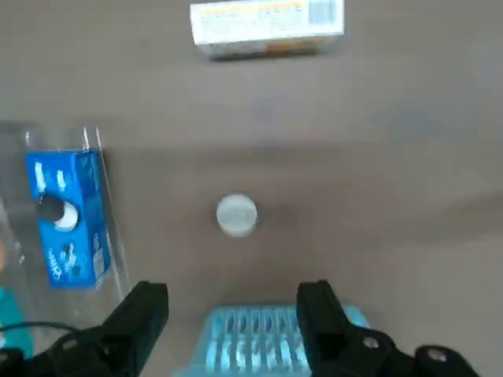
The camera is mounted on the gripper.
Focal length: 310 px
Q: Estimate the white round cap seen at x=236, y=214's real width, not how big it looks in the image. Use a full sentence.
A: The real-world width of the white round cap seen at x=236, y=214 is close to 6.2 cm.
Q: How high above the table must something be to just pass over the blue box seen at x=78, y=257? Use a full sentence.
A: The top of the blue box seen at x=78, y=257 is 8.5 cm above the table.
